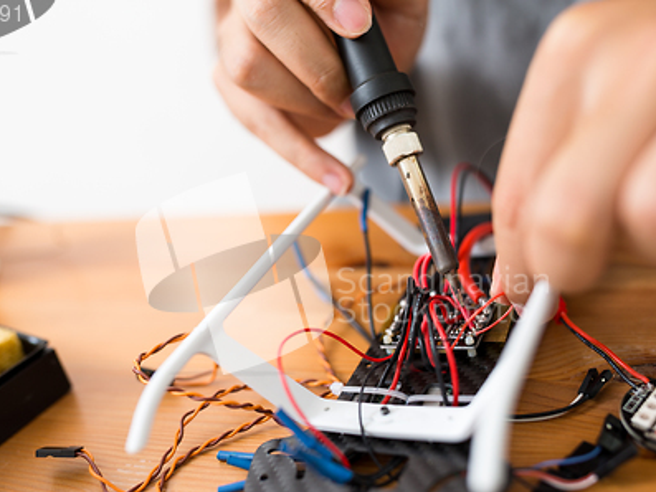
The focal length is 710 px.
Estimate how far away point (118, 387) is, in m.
0.342
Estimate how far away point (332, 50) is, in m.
0.318
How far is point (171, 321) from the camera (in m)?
0.386
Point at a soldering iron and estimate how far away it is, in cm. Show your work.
Position in the image: (395, 132)
Opposite edges: (359, 37), (458, 294)
Span in the image = sqrt((458 - 359)^2 + (294 - 37)^2) = 275 px
True span: about 11.2 cm
Depth = focal length * true span / span in the image = 710 * 11.2 / 275 = 28.9 cm
